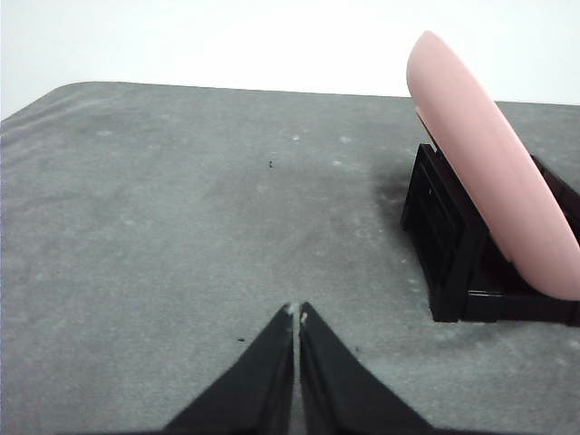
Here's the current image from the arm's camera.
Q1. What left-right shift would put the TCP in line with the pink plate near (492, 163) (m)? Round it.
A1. About 0.09 m to the right, I think.

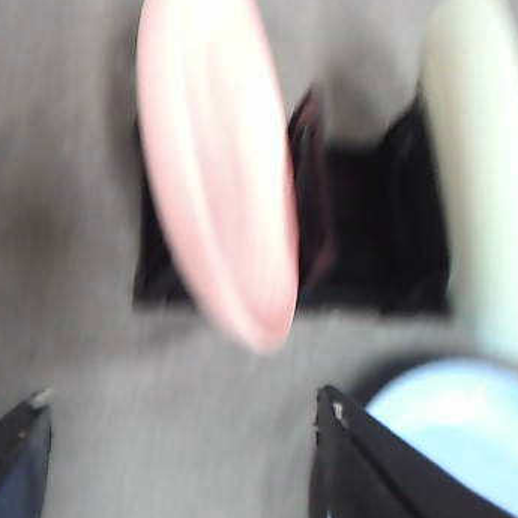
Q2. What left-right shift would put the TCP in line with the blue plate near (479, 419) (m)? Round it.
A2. About 0.18 m to the right, I think.

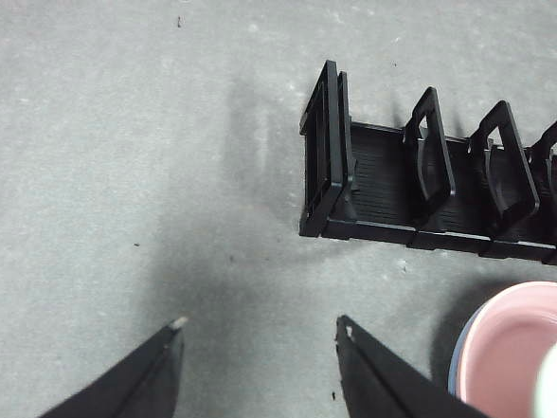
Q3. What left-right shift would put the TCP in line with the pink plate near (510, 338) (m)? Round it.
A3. About 0.20 m to the right, I think.

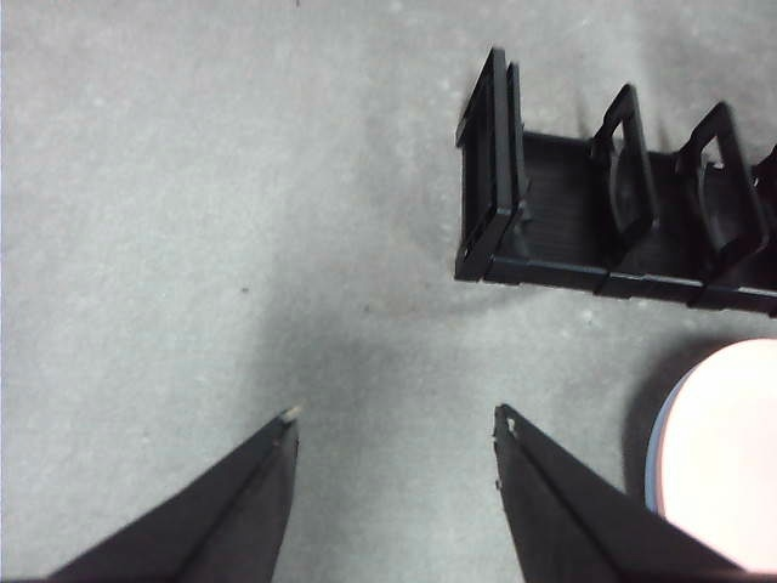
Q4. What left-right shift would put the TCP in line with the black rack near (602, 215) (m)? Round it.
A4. About 0.14 m to the right, I think.

